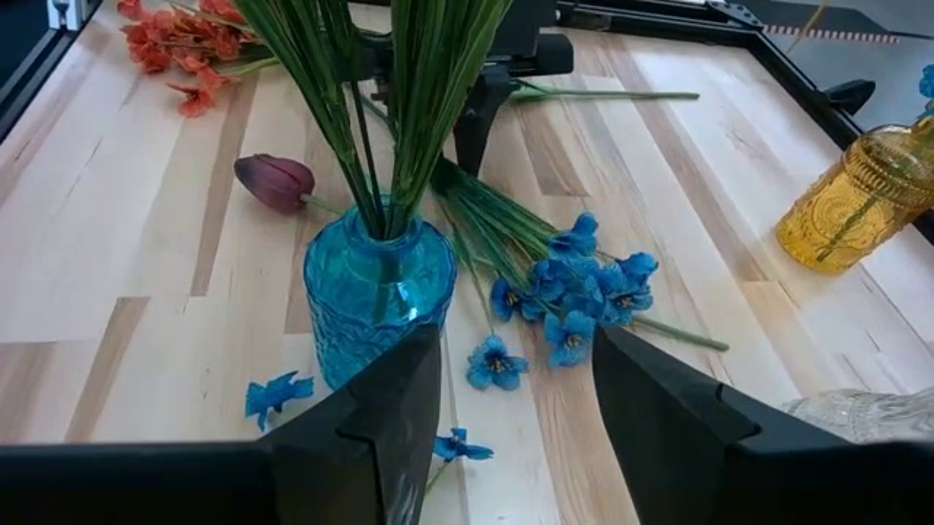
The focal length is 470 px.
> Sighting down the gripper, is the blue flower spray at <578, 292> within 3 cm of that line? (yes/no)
No.
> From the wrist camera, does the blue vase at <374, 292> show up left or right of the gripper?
Left.
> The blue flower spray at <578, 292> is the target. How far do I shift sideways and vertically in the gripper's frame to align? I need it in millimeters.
51 mm right / 61 mm down.
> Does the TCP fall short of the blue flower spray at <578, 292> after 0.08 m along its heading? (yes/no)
Yes.
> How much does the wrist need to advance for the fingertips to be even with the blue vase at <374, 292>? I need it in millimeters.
About 77 mm.
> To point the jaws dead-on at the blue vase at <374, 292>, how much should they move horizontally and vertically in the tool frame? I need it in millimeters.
51 mm left / 22 mm down.
